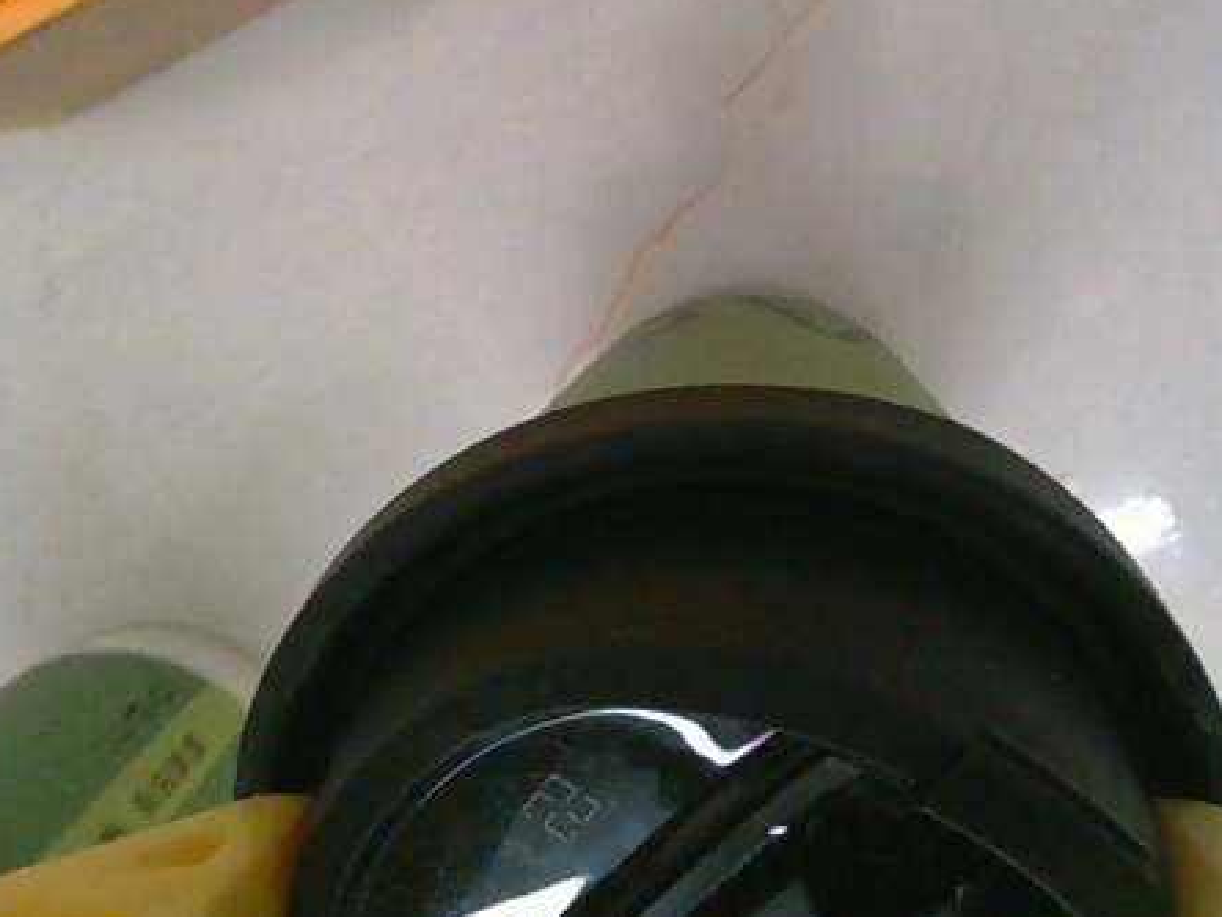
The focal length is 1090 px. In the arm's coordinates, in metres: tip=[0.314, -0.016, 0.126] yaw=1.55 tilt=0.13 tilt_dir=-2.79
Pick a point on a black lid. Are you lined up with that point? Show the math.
Black lid: at (736, 747)
Going straight down, the gripper lands at: (731, 857)
Gap right in the picture ≈ 0.001 m
Gap up in the picture ≈ 0.019 m
Picture right, in the arm's axes = (cos(yaw), sin(yaw)) = (cos(1.55), sin(1.55)) = (0.021, 1.000)
Picture up, in the arm's axes = (-sin(yaw), cos(yaw)) = (-1.000, 0.021)
Move = gap right × picture right + gap up × picture up = 0.001 × (0.021, 1.000) + 0.019 × (-1.000, 0.021) = (-0.019, 0.001) m
Goal = tip + move = (0.314, -0.016) + (-0.019, 0.001) = (0.295, -0.015) m
Length of the move = √((-0.019)² + 0.001²) = 0.019 m
Lined up (within 0.02 m)? 0.019 < 0.02, so yes
